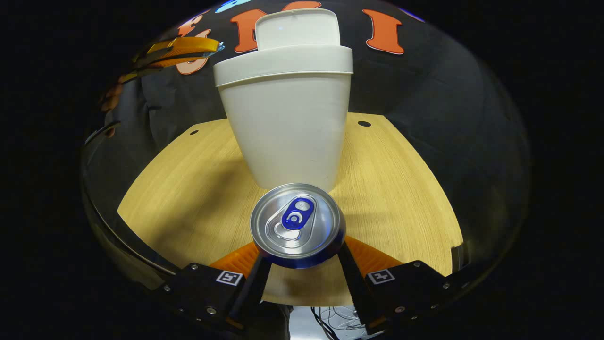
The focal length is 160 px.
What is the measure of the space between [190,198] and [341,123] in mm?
378

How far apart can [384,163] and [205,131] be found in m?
0.791

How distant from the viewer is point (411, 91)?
1.391 ft

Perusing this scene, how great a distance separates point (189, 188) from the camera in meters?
0.325

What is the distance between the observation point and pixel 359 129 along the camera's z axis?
0.503m

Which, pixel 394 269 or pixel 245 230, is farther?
pixel 245 230

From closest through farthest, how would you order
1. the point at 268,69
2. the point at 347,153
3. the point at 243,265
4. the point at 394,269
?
the point at 394,269, the point at 243,265, the point at 268,69, the point at 347,153

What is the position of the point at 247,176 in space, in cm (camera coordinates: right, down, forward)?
(-13.2, 0.6, 34.1)

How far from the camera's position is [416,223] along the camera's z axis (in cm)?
21.6

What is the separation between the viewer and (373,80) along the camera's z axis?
0.451m

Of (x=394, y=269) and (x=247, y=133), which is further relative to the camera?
(x=247, y=133)

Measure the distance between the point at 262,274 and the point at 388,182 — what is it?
321 mm

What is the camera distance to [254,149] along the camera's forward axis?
0.712 ft

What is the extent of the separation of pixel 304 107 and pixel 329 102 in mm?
31

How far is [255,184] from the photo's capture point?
0.317 meters

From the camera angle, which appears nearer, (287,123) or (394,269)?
(394,269)

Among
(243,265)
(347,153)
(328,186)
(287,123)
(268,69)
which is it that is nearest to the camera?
(243,265)

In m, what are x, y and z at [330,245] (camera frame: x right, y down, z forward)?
(0.018, 0.053, 0.089)

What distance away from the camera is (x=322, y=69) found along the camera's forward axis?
0.125 m

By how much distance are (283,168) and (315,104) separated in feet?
0.407

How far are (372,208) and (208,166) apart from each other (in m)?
0.447

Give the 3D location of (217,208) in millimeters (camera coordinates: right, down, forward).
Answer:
(-181, 81, 273)

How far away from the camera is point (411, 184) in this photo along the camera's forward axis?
0.295 metres
